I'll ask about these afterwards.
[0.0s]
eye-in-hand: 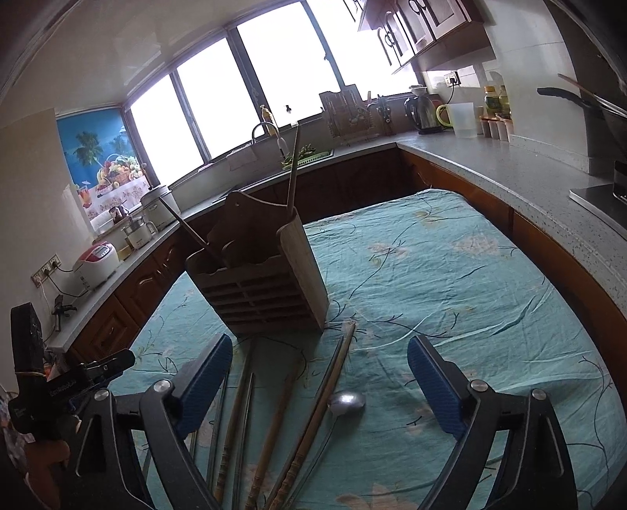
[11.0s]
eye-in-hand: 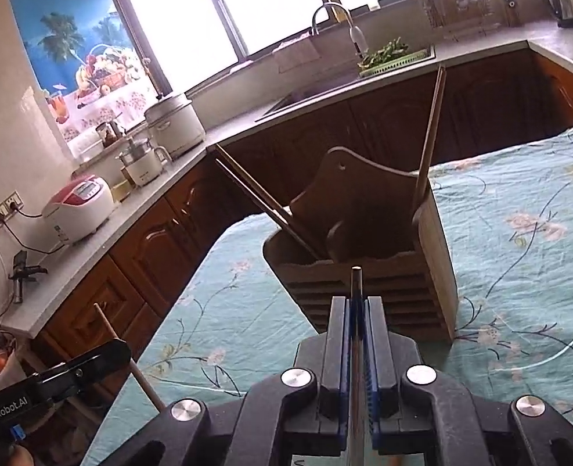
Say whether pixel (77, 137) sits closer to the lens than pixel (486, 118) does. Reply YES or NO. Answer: NO.
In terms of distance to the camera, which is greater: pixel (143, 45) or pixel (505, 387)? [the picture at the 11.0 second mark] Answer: Pixel (143, 45).
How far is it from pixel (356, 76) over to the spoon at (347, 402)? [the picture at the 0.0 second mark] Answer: Roughly 191.3 centimetres.
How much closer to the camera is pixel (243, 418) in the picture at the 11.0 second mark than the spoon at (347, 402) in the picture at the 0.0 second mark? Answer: 12.5 centimetres.
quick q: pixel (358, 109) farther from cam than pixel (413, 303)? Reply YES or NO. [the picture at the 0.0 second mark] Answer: YES.
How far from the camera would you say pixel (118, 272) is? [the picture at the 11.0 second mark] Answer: Roughly 109.6 centimetres.
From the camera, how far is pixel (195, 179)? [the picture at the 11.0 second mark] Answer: Roughly 146.8 centimetres.
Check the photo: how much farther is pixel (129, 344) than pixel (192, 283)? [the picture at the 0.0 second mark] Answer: Roughly 28.4 centimetres.
